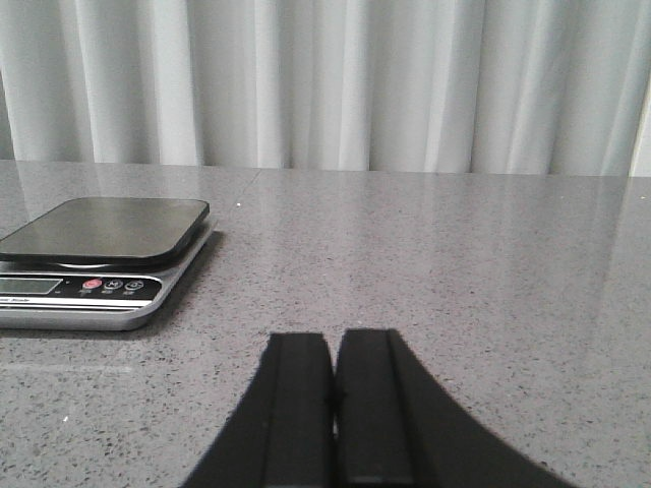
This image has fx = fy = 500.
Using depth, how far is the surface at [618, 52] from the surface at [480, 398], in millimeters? about 658 millimeters
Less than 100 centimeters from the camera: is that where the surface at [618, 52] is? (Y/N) Y
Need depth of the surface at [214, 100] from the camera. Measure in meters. about 0.790 meters
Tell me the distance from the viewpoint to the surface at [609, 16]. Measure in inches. about 27.9 inches
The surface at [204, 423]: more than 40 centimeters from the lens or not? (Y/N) N
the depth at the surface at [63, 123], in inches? about 32.0 inches
